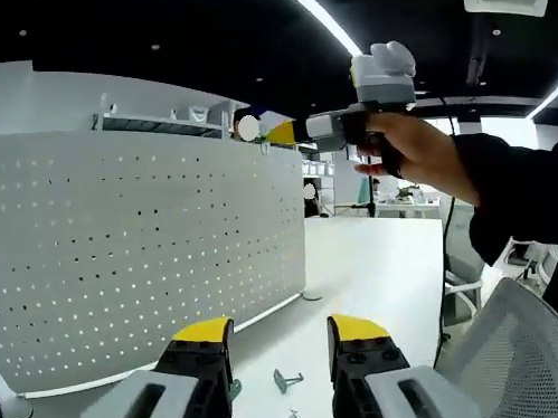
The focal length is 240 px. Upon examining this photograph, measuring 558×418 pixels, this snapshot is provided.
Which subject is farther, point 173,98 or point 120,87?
point 173,98

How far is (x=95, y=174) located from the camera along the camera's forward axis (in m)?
0.237

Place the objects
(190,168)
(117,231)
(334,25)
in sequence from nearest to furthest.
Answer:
1. (117,231)
2. (190,168)
3. (334,25)

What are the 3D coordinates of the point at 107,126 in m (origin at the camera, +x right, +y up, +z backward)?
(-1.732, 0.829, -1.840)

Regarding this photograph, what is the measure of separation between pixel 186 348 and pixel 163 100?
10.749 ft

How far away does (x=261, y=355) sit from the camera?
34.7 centimetres

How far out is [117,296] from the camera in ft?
0.846

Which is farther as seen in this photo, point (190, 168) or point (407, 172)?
point (190, 168)

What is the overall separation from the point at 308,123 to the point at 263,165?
0.796 feet

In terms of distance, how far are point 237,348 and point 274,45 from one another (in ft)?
10.118

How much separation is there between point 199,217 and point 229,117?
279.1 cm

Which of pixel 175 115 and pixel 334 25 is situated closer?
pixel 334 25

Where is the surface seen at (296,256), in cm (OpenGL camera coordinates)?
(4.4, -11.6, -57.4)

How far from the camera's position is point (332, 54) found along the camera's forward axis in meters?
2.725

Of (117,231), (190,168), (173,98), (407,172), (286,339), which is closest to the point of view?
(407,172)

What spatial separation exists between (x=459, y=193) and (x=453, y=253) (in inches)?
48.24

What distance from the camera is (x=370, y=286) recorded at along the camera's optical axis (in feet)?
1.982

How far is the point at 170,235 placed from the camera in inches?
12.88

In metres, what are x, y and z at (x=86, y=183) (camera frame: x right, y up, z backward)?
(-0.245, 0.031, -0.228)

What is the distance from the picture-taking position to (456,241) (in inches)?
42.78

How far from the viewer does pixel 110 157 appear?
251 millimetres

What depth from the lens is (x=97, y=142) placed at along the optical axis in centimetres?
23.5

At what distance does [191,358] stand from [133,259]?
10.84 inches
